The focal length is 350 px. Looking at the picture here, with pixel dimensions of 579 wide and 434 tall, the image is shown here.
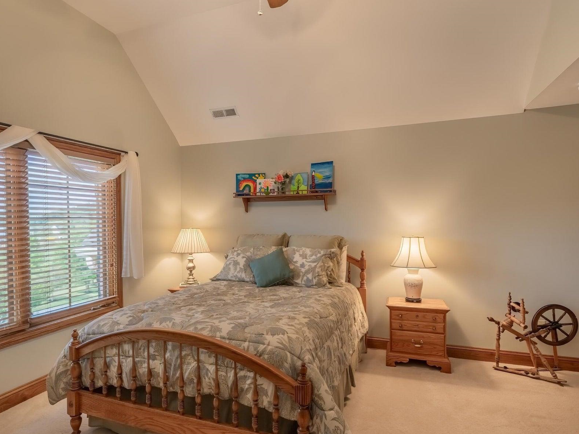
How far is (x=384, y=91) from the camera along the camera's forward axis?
350 centimetres

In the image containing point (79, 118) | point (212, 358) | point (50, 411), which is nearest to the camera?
point (212, 358)

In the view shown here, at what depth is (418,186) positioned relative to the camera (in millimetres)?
3678

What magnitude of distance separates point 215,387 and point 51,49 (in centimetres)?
295

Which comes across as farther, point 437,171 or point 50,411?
point 437,171

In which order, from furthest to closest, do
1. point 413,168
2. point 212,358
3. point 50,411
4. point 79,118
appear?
point 413,168
point 79,118
point 50,411
point 212,358

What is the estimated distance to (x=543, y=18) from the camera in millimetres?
2736

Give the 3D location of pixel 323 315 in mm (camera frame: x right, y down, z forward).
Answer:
(220, 660, 2343)

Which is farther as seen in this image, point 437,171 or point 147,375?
point 437,171

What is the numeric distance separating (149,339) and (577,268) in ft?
11.8

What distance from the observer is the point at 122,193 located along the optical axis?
12.0 feet

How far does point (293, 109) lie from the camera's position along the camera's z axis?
3866 millimetres

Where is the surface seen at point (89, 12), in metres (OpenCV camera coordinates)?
(-1.75, -1.77, 3.07)

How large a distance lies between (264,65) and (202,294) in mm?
2255

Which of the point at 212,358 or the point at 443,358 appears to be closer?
the point at 212,358

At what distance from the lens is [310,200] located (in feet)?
13.3

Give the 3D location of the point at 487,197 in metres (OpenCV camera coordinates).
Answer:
(1.88, -0.18, 3.48)

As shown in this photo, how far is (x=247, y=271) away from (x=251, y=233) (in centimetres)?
89

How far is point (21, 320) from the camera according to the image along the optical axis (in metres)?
2.67

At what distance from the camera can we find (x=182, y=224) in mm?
4611

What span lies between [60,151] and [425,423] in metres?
3.52

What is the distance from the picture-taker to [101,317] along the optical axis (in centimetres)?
216

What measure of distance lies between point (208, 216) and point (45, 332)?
2.15m
